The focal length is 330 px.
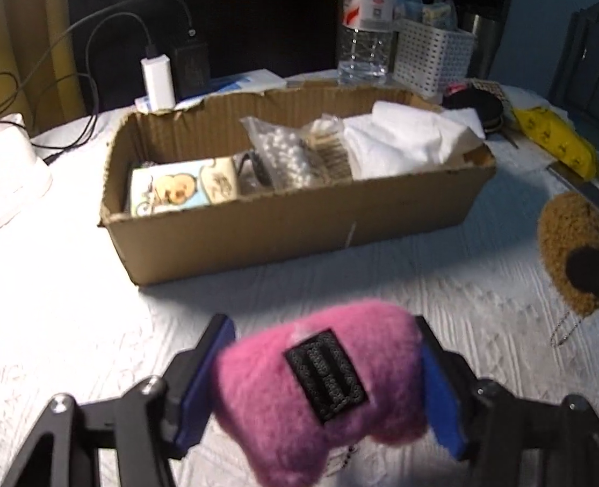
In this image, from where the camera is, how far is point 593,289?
97mm

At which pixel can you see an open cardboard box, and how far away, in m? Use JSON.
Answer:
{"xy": [297, 215], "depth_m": 0.180}

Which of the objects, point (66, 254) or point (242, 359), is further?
point (66, 254)

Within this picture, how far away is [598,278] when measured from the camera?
9.5cm

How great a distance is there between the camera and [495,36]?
1.357 feet

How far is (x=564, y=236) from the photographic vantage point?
0.111 meters

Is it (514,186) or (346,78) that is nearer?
(514,186)

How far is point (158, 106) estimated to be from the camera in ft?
1.051

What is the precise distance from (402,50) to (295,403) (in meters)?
0.537

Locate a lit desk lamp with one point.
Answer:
(4, 177)

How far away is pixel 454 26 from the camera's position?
396mm

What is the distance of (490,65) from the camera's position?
0.464m

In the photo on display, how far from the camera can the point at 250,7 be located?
691 millimetres

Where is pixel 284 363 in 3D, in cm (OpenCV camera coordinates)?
(-0.4, 3.3, 8.6)

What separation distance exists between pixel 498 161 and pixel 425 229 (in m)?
0.186

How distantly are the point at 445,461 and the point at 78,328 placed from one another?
22.5cm

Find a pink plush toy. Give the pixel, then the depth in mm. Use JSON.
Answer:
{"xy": [275, 408], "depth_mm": 80}

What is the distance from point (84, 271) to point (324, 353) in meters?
0.198

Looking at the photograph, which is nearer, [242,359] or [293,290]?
[242,359]

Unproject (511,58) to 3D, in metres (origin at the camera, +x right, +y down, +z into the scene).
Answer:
(1.281, -1.134, 1.472)
